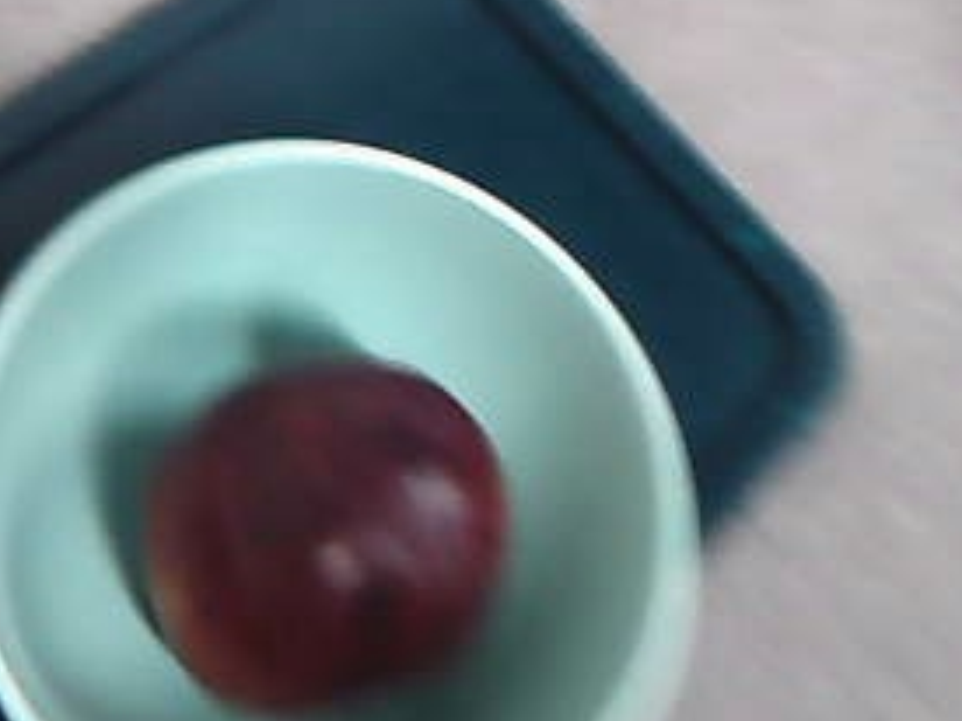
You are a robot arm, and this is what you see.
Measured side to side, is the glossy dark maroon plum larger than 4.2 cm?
Yes.

